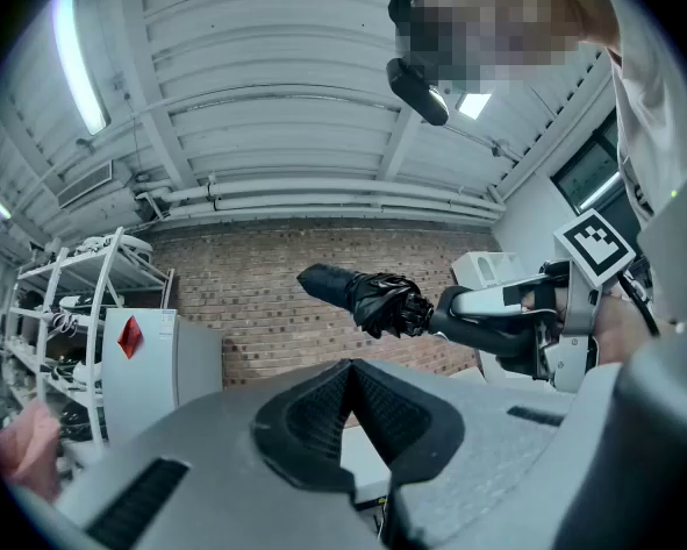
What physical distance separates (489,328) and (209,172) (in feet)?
6.99

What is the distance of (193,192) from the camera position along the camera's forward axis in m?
1.08

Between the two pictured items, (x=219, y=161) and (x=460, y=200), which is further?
(x=460, y=200)

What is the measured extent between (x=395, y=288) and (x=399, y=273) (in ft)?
4.77

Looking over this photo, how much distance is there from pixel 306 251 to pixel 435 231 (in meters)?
1.52

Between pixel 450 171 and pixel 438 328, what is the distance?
233.4 cm

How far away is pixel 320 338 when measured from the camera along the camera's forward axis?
1251mm

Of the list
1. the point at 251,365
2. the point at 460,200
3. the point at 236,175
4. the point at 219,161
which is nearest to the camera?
the point at 251,365

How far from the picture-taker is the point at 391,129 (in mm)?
1264

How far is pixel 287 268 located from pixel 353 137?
1.29 m

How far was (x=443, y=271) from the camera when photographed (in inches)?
67.21

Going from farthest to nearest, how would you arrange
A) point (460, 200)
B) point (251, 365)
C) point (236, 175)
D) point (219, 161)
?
1. point (460, 200)
2. point (236, 175)
3. point (219, 161)
4. point (251, 365)

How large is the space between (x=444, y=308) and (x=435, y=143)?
2.00 meters

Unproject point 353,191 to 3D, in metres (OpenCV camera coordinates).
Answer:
(0.095, -0.780, 1.537)

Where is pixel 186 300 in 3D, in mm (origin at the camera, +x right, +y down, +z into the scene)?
(-1282, 212, 1160)

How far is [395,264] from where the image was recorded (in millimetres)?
1629

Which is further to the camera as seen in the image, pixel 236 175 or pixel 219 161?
pixel 236 175

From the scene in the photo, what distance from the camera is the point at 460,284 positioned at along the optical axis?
1.57 m

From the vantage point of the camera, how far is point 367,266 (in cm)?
156.8

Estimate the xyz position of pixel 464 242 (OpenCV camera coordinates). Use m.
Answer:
(1.553, -0.418, 1.971)

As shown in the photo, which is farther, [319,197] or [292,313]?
[319,197]

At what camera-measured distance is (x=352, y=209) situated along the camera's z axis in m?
1.61

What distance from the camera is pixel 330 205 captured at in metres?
1.55
